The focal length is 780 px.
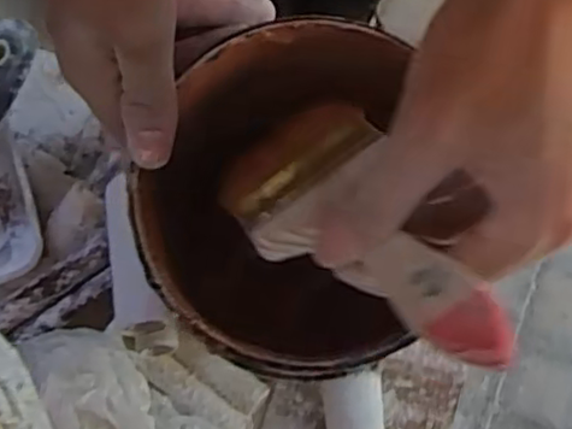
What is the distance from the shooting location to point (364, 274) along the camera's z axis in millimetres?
273

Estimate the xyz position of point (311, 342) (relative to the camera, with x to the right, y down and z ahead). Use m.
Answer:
(0.020, 0.103, 0.626)

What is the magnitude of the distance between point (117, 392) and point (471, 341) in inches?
10.55

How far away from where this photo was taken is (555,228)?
0.784ft

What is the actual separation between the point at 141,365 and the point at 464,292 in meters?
0.270

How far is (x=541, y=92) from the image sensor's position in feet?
0.767

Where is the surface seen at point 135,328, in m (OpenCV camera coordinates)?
(-0.083, 0.062, 0.429)

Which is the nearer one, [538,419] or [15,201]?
[15,201]

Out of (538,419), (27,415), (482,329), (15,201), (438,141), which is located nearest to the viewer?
(482,329)

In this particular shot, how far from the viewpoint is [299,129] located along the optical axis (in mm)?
355

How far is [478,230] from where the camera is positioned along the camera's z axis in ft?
0.828

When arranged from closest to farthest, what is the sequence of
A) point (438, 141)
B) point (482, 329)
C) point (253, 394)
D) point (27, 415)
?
point (482, 329), point (438, 141), point (27, 415), point (253, 394)

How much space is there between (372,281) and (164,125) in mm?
116

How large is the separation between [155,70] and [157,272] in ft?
0.277

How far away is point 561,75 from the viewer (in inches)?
9.24

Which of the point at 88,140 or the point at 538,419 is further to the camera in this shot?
the point at 538,419

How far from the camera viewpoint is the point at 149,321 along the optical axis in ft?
1.401

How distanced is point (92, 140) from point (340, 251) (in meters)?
0.291

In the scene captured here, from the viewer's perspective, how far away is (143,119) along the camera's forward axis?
32.9 cm

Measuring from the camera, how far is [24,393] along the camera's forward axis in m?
0.295

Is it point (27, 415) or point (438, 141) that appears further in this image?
point (27, 415)

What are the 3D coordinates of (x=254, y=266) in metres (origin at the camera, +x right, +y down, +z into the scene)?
(-0.025, 0.042, 0.622)

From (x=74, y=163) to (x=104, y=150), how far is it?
0.022 meters
